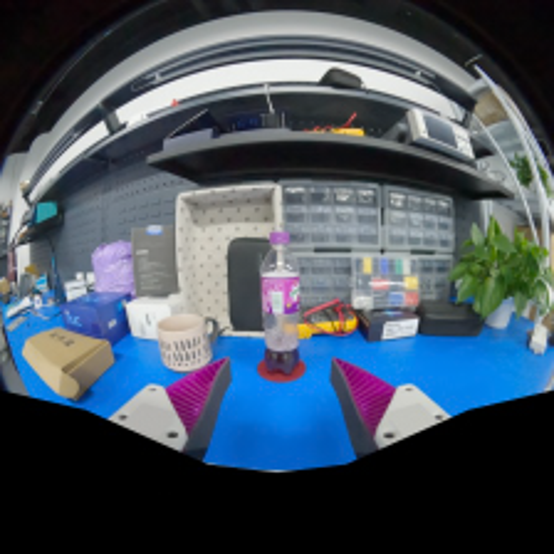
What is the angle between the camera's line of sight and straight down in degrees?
roughly 79°
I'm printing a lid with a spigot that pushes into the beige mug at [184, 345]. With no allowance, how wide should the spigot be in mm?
roughly 87 mm
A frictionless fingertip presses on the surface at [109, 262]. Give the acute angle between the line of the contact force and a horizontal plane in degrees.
roughly 4°
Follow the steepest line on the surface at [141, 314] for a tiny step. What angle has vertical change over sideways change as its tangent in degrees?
roughly 86°
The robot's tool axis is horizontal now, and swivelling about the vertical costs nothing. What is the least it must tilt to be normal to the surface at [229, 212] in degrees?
roughly 1°
